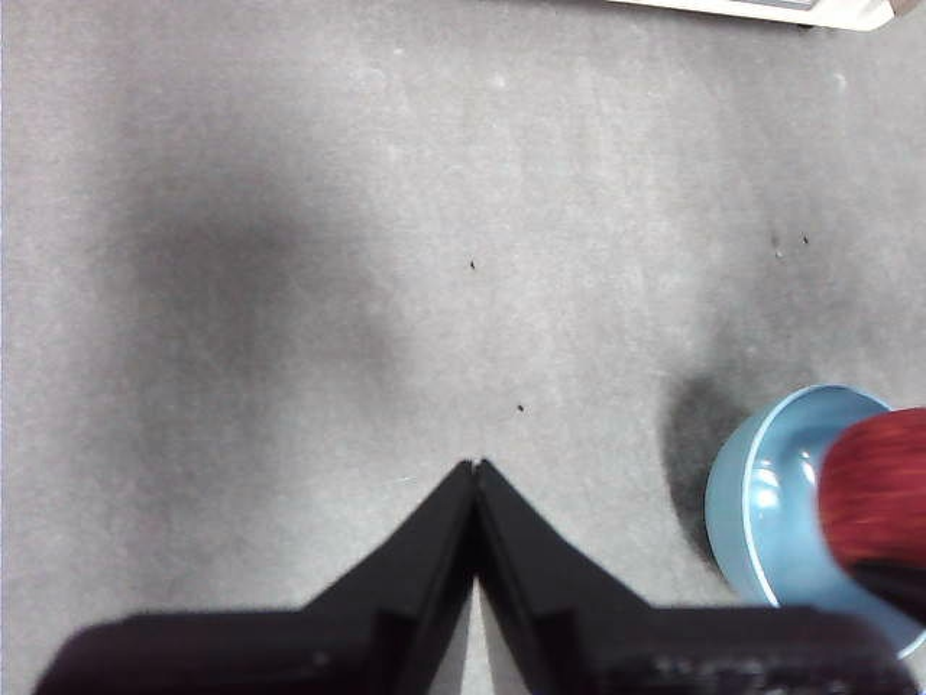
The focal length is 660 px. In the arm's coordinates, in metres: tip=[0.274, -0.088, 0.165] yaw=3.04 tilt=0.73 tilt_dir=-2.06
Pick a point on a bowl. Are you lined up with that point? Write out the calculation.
Bowl: pixel (770, 549)
Where the gripper would land if lowered vertically: (357, 520)
Error right in the image ~ 0.208 m
Error up in the image ~ -0.012 m
Image right, in the arm's axes = (cos(yaw), sin(yaw)) = (cos(3.04), sin(3.04)) = (-0.995, 0.101)
Image up, in the arm's axes = (-sin(yaw), cos(yaw)) = (-0.101, -0.995)
Move = error right * image right + error up * image up = 0.208 * (-0.995, 0.101) + (-0.012) * (-0.101, -0.995) = (-0.206, 0.033) m
New position = tip + move = (0.274, -0.088) + (-0.206, 0.033) = (0.068, -0.055) m
Length of the move = sqrt((-0.206)**2 + 0.033**2) = 0.209 m
Lined up (within 0.02 m)? 0.209 >= 0.02, so no
